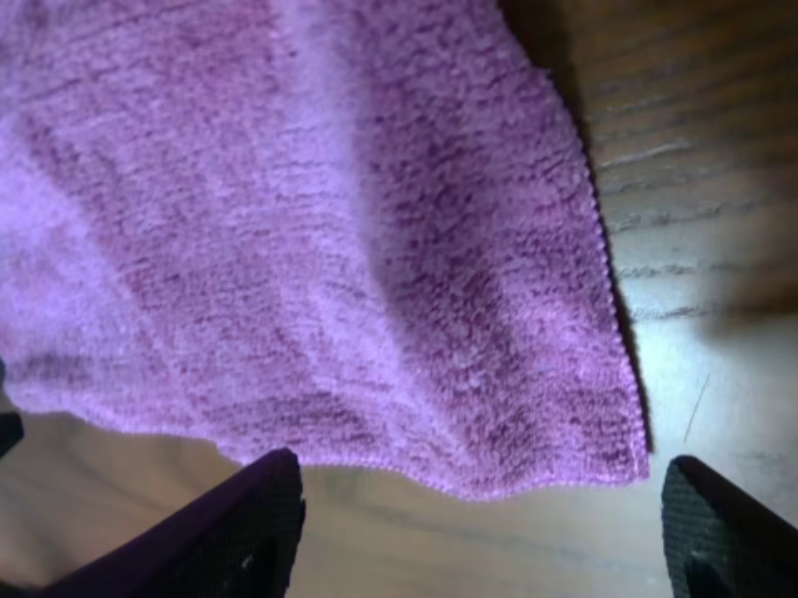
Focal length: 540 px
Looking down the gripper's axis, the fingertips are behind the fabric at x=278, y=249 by 2.6 inches.
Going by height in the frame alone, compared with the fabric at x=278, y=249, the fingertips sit lower.
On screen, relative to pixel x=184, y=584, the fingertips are higher.
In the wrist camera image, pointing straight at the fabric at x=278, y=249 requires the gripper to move up.
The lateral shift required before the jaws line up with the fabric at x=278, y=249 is 2.1 inches to the left.
